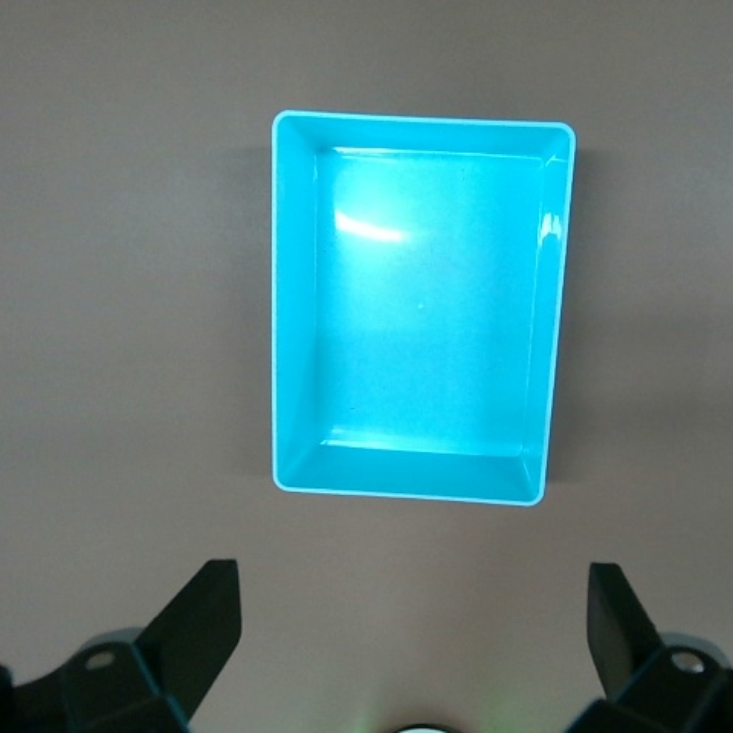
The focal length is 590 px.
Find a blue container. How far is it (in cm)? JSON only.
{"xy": [420, 229], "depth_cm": 57.8}
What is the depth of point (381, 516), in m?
0.64
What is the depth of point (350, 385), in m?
0.61
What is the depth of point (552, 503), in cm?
63.0
